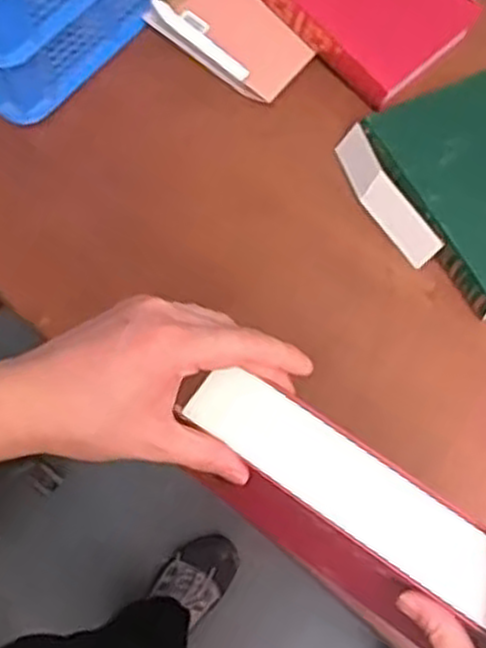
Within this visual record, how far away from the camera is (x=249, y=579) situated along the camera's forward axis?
1604 mm

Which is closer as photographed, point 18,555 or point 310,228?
point 310,228

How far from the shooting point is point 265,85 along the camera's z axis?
989mm

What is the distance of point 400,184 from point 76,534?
3.595 feet

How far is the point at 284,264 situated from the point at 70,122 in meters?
0.325

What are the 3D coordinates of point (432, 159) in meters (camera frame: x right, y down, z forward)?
(0.216, -0.188, 0.908)

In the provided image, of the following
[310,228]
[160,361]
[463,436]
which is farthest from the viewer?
[310,228]

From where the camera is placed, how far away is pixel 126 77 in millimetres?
1009

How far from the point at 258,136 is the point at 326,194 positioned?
0.387 ft

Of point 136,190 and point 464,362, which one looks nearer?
point 464,362

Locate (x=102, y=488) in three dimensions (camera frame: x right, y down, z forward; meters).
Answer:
(-0.294, 0.345, 1.677)

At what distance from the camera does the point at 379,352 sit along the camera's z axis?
894mm

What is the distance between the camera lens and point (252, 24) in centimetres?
99.6

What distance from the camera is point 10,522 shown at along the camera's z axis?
166.2 centimetres

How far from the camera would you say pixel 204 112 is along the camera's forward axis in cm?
100.2

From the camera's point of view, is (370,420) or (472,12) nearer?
(370,420)

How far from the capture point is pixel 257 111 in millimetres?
992

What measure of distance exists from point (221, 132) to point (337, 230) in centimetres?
19.9

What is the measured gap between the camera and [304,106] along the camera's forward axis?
3.238 ft

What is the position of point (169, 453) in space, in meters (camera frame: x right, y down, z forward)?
(-0.040, 0.071, 0.438)

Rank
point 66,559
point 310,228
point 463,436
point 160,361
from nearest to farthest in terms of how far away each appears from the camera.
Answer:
1. point 160,361
2. point 463,436
3. point 310,228
4. point 66,559

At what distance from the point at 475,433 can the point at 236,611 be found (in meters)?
0.908

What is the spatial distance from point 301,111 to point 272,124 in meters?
0.039
